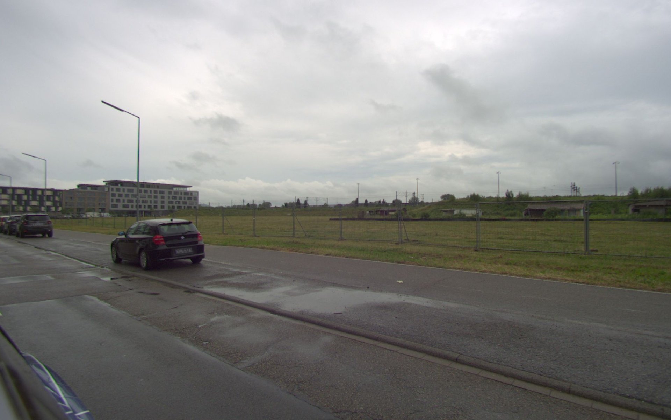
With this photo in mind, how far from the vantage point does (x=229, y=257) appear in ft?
41.8

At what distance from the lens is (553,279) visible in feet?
26.1

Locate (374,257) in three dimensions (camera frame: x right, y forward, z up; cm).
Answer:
(150, 1189, -160)

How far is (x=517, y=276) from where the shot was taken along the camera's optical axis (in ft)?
27.2

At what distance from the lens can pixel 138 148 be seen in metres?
24.9

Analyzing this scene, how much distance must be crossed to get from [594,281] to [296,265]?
7482 millimetres

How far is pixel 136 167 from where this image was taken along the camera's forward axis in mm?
24804

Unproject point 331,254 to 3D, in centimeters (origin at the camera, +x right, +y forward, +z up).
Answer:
(2, 1238, -157)

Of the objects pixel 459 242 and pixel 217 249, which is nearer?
pixel 217 249

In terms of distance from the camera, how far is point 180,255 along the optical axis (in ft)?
33.0

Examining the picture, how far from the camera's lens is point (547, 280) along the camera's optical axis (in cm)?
772

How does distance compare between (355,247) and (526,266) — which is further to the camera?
(355,247)

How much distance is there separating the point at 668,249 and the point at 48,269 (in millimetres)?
22138

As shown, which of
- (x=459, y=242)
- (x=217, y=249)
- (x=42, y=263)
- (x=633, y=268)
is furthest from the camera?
(x=459, y=242)

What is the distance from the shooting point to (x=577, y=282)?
753cm

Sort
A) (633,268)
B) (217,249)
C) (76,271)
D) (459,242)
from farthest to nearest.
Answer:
(459,242) → (217,249) → (76,271) → (633,268)

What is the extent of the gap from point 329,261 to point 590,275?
22.2ft

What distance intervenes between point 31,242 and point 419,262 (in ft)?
82.5

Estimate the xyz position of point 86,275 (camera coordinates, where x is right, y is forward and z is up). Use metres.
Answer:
(-6.75, 9.64, -1.80)

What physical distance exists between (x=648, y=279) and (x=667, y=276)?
82 centimetres

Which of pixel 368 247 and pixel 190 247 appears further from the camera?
pixel 368 247

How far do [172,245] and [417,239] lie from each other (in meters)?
12.7

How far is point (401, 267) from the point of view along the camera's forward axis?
9.79m
